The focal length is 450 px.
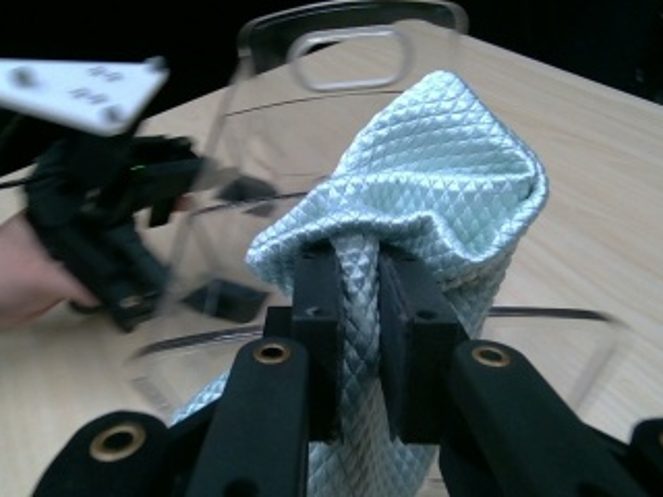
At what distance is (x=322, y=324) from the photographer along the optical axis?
71 millimetres

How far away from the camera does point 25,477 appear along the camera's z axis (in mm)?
242

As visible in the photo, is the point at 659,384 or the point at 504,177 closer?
the point at 504,177

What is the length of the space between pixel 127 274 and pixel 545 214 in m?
0.30

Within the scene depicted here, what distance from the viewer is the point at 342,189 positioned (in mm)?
97

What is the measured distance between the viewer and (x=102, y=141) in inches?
7.76

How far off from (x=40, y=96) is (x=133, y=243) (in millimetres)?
75

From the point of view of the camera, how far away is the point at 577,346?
27.5 cm

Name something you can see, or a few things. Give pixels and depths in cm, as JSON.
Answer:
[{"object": "quilted cloth", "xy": [421, 195], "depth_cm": 9.6}]

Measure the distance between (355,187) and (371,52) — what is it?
1.756 ft

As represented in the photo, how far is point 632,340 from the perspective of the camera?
0.27 metres

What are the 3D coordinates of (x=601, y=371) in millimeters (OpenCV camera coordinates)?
(154, 70, 263)

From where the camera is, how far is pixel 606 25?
1415 mm

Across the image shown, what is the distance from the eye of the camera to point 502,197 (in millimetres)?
97

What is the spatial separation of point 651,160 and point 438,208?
1.270 ft

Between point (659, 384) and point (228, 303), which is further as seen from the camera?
point (659, 384)

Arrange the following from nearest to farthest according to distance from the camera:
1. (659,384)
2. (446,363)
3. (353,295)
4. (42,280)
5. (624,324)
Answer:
(446,363)
(353,295)
(42,280)
(659,384)
(624,324)

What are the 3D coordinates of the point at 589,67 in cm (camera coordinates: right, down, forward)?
(84.4, -59.5, 150.7)
